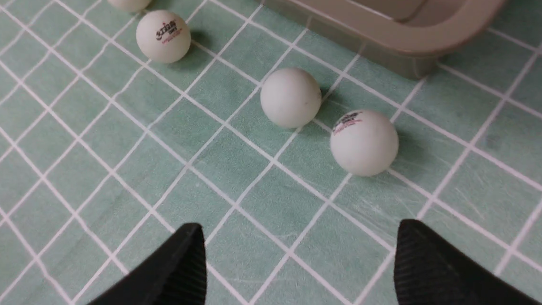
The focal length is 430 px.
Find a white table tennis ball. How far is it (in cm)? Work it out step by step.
Pixel: (363, 135)
Edge pixels: (330, 142), (398, 142)
Size in pixels = 398 - 330 = 68 px
True size ≈ 3.9 cm
Depth = focal length * true size / size in pixels = 430 * 3.9 / 68 = 24.7 cm
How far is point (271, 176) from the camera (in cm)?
28.6
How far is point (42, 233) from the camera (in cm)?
31.5
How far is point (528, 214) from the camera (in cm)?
23.8
